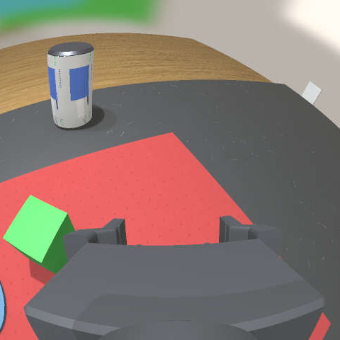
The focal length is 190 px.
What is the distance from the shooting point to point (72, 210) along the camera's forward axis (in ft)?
0.621

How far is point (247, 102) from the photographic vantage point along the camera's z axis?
509 millimetres

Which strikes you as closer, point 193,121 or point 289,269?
point 289,269

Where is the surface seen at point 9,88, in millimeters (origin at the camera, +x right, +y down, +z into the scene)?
(-1669, -833, 1405)

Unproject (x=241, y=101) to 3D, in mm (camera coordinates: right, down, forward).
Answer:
(201, -192, 499)

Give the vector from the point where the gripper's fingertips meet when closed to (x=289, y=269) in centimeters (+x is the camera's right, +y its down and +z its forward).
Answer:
(4.2, -1.0, -8.8)

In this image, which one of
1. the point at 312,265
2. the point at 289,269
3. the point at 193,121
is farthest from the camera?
the point at 193,121

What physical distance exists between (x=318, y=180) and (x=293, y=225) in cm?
18.2

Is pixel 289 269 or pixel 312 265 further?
pixel 312 265

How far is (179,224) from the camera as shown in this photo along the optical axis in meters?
0.211

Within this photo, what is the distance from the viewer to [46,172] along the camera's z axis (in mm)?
211

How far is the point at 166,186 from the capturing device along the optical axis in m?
0.243

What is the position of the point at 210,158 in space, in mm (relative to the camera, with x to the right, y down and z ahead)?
(62, -18, 298)

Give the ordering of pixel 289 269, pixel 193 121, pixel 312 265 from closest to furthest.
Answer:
pixel 289 269
pixel 312 265
pixel 193 121

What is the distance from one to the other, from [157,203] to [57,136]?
18.0 centimetres

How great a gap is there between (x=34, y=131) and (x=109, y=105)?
0.144m

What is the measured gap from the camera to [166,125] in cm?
32.9

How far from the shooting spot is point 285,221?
24.6 cm

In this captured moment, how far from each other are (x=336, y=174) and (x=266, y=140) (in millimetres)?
253

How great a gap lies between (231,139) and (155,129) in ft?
0.477

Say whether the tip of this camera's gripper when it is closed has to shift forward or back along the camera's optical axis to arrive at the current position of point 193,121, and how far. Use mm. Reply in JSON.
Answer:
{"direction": "forward", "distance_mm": 217}

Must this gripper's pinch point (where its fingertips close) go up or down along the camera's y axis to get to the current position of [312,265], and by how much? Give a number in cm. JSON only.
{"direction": "down", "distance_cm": 9.0}

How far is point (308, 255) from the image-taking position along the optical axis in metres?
0.212

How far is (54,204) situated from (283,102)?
77.9 centimetres

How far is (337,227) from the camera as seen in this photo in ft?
0.860

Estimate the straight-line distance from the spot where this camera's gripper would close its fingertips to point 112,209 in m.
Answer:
0.088
